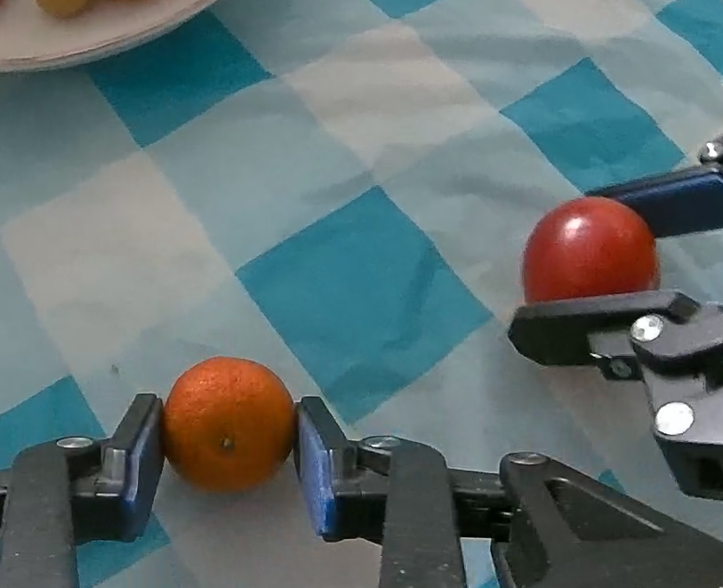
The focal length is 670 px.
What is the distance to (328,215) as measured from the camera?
0.643 ft

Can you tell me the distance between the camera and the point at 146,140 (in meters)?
0.200

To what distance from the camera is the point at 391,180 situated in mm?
204

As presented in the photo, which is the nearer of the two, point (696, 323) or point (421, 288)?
point (696, 323)

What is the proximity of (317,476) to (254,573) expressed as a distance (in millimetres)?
54

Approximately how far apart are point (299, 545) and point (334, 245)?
0.084m

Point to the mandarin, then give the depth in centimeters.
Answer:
[228, 436], 13.6 centimeters

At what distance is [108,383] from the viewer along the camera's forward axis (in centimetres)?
16.7

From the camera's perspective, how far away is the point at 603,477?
0.173 metres

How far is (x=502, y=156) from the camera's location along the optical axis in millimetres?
212

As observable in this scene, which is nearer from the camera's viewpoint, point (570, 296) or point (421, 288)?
point (570, 296)

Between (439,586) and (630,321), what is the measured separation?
0.295 ft

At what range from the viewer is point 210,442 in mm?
136

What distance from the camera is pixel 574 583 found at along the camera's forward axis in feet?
0.217

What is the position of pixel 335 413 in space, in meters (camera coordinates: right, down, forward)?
(-0.006, 0.031, 0.172)

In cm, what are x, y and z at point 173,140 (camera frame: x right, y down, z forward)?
(-5.9, -4.9, 20.1)

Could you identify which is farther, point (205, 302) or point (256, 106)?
point (256, 106)

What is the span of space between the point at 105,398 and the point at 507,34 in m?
0.191
